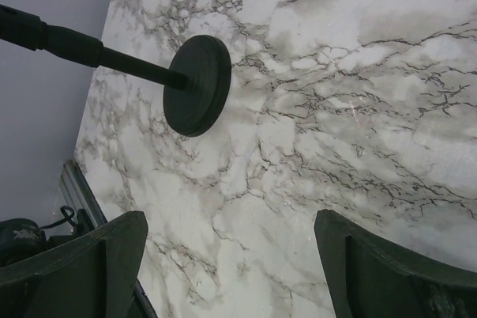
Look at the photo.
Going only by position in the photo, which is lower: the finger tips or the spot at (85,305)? the spot at (85,305)
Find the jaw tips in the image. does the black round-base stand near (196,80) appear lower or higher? higher
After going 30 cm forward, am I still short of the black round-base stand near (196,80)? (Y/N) N
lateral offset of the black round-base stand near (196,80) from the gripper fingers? left: 4.1 cm
